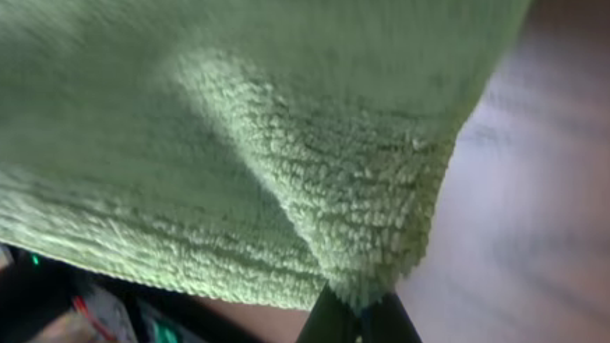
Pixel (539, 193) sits 6 inches from the camera.
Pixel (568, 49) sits 5 inches from the camera.
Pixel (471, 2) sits 5 inches from the camera.
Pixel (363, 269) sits 3 inches from the camera.
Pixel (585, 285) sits 6 inches from the camera.
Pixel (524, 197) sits 6 inches from the camera.
